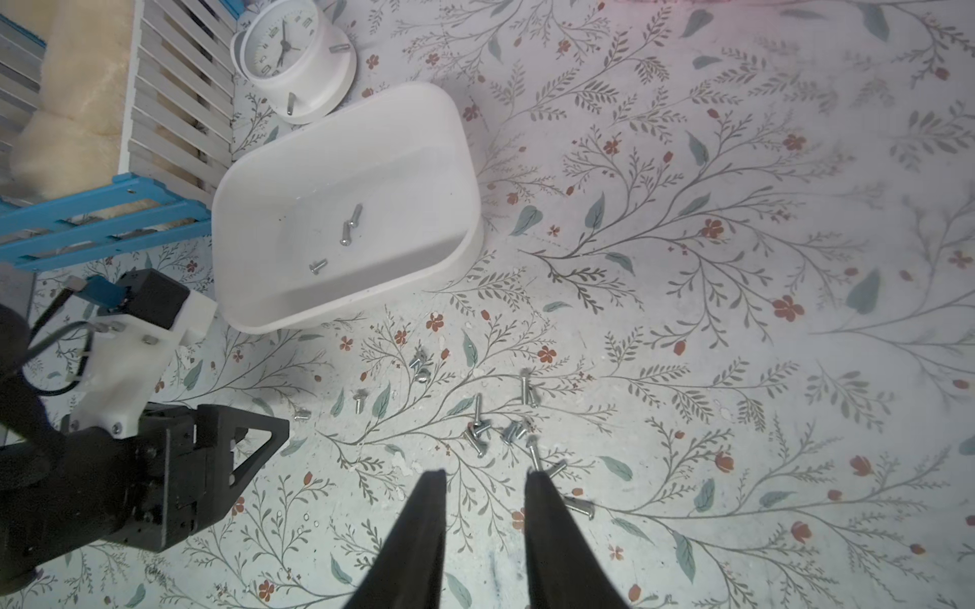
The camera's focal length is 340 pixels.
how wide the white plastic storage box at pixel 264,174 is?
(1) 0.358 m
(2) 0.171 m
2
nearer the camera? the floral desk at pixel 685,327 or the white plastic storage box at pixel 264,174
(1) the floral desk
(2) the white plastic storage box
1
